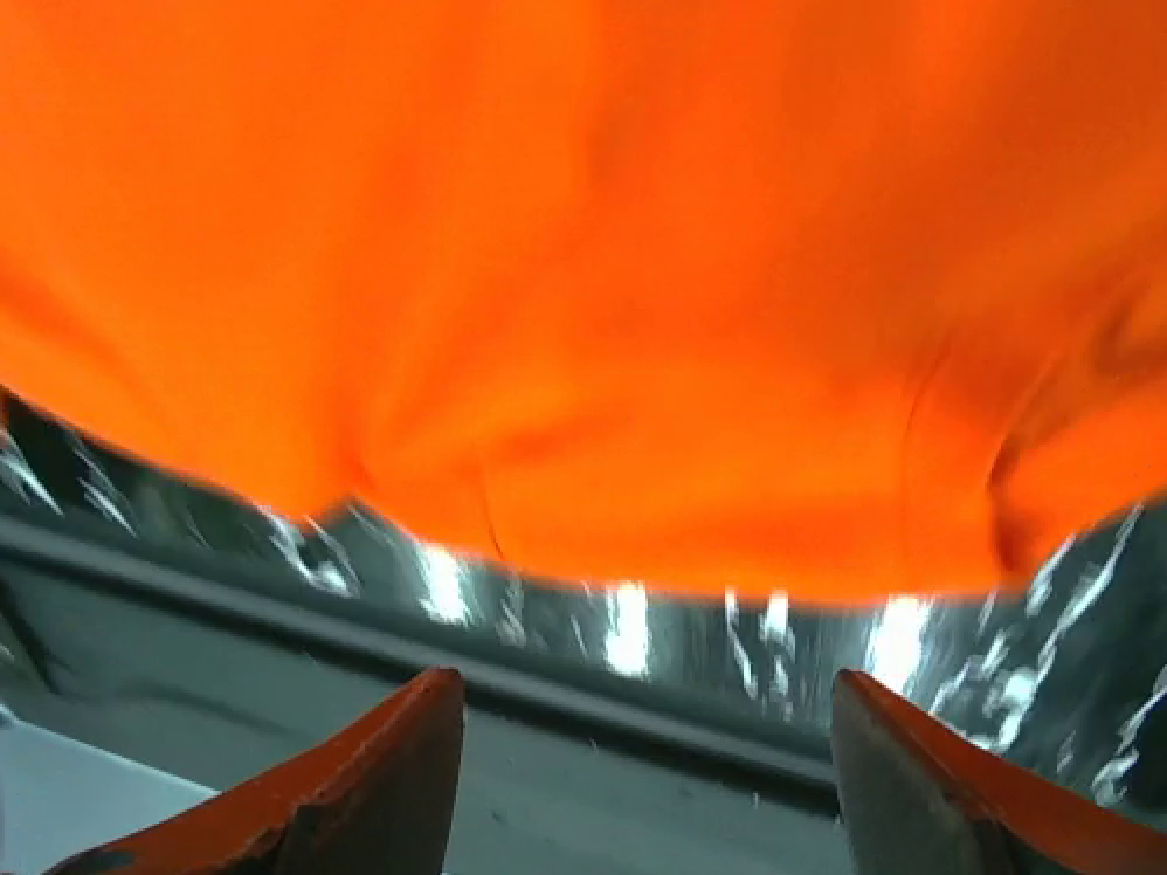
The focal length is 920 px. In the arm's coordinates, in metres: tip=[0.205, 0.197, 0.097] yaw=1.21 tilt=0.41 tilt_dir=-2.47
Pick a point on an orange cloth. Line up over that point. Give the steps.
Orange cloth: pixel (815, 298)
Spot straight below the gripper: (766, 460)
Error right in the image ~ 0.008 m
Error up in the image ~ 0.039 m
Image right, in the arm's axes = (cos(yaw), sin(yaw)) = (cos(1.21), sin(1.21)) = (0.353, 0.936)
Image up, in the arm's axes = (-sin(yaw), cos(yaw)) = (-0.936, 0.353)
Move = error right * image right + error up * image up = 0.008 * (0.353, 0.936) + 0.039 * (-0.936, 0.353) = (-0.034, 0.021) m
New position = tip + move = (0.205, 0.197) + (-0.034, 0.021) = (0.171, 0.218) m
Length of the move = sqrt((-0.034)**2 + 0.021**2) = 0.040 m
Lined up already (within 0.02 m)? 0.040 >= 0.02, so no
